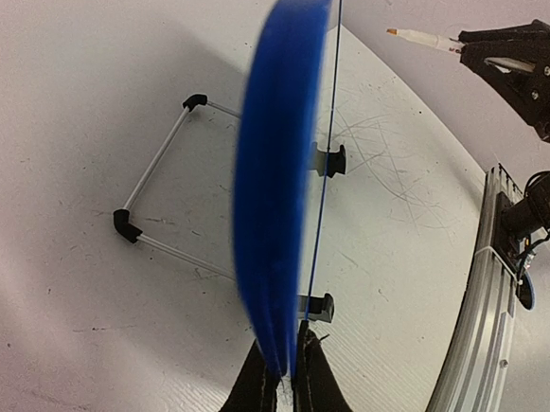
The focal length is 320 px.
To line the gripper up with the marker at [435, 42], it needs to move 0.098 m right.
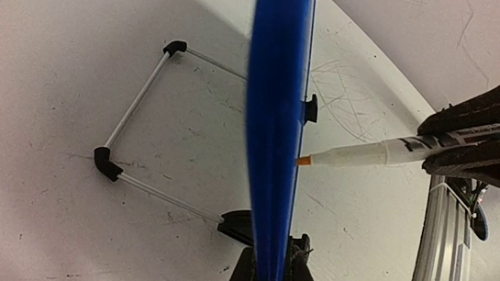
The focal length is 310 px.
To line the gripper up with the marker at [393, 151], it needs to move 0.046 m right.
